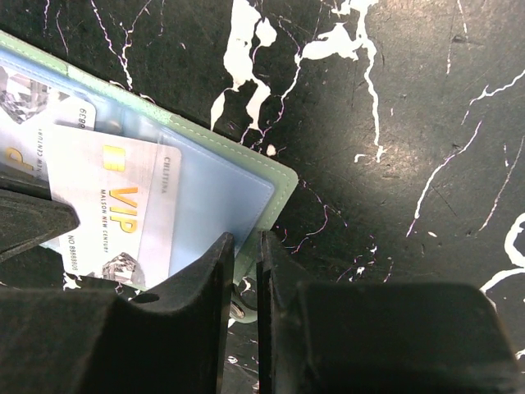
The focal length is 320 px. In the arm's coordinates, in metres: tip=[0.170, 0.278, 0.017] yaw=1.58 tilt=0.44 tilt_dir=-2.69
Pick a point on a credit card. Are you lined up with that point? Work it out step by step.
Credit card: pixel (107, 176)
Going straight down, the gripper lands at: (246, 233)
Gap right in the picture ≈ -0.060 m
Gap up in the picture ≈ 0.028 m
Picture right, in the arm's axes = (cos(yaw), sin(yaw)) = (cos(1.58), sin(1.58)) = (-0.009, 1.000)
Picture up, in the arm's axes = (-sin(yaw), cos(yaw)) = (-1.000, -0.009)
Move = gap right × picture right + gap up × picture up = -0.060 × (-0.009, 1.000) + 0.028 × (-1.000, -0.009) = (-0.027, -0.060) m
New position = tip + move = (0.170, 0.278) + (-0.027, -0.060) = (0.143, 0.218) m
Distance to move = √((-0.027)² + (-0.060)²) = 0.066 m
Lined up (within 0.02 m)? 0.066 ≥ 0.02, so no
